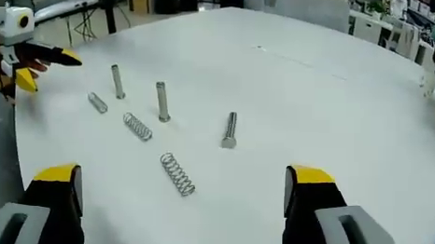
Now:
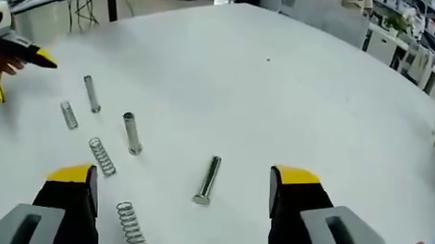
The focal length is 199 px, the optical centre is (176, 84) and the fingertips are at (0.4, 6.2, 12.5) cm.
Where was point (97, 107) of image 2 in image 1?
[122, 94]
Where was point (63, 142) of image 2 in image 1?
[95, 124]
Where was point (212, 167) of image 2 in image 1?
[231, 119]
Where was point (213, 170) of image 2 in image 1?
[232, 121]
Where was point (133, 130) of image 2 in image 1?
[164, 99]
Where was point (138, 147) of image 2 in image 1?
[167, 116]
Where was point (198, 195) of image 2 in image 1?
[225, 138]
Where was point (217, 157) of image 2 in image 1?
[234, 112]
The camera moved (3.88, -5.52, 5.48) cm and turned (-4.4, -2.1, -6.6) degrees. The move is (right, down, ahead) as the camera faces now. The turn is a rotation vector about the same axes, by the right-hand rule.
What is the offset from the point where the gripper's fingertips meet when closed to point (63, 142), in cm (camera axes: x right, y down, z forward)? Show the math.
In image 1: (95, 124)
Lens distortion: too large to triangulate
Depth by eye: about 22.7 cm
Right of the camera: about -15.1 cm
Down from the camera: about 7.9 cm
From the fingertips = (right, down, depth) - fingertips = (-15.1, 7.9, 22.7) - (0.4, 6.2, 12.5) = (-15.5, 1.7, 10.2) cm
Would closing now pinch that exact spot? no
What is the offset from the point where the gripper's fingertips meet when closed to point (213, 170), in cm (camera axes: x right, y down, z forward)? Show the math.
In image 1: (232, 121)
Lens distortion: too large to triangulate
Depth by eye: about 19.8 cm
Right of the camera: about 3.9 cm
Down from the camera: about 9.3 cm
From the fingertips = (right, down, depth) - fingertips = (3.9, 9.3, 19.8) - (0.4, 6.2, 12.5) = (3.5, 3.1, 7.3) cm
Would closing now pinch that exact spot? no
